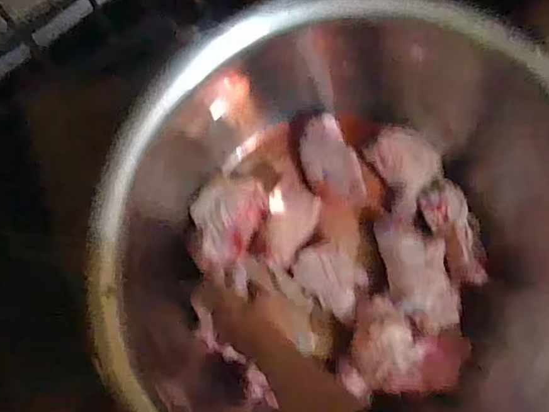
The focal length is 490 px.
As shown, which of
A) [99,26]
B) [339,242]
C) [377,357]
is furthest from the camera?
[99,26]

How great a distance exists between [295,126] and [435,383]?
1.244 feet

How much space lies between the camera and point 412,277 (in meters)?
0.657

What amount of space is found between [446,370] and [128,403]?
393 mm

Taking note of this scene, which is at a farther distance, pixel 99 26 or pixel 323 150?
pixel 99 26

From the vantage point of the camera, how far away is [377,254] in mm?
674

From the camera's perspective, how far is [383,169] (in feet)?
2.191

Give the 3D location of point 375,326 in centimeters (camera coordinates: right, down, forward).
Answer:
(12.7, 15.1, 61.6)

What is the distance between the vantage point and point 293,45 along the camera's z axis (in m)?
0.660

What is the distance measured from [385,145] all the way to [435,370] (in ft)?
0.974

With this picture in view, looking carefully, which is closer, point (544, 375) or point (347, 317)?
point (347, 317)

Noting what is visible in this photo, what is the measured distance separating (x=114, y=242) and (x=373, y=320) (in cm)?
33.2

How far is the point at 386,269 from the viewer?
26.29 inches

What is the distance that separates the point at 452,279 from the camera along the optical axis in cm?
65.3

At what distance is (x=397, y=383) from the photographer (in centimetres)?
59.6

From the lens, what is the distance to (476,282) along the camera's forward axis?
64.1cm

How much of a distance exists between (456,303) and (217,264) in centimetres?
32.0

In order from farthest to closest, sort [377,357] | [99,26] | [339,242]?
[99,26] > [339,242] > [377,357]

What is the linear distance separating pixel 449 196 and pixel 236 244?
0.954 ft

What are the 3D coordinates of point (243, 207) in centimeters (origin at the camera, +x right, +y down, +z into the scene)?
(-4.0, 0.2, 63.0)

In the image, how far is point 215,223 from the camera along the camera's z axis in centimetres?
63.6

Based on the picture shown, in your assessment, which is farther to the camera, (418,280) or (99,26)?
(99,26)

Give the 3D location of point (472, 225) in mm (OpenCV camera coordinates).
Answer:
(277, 28, 688)
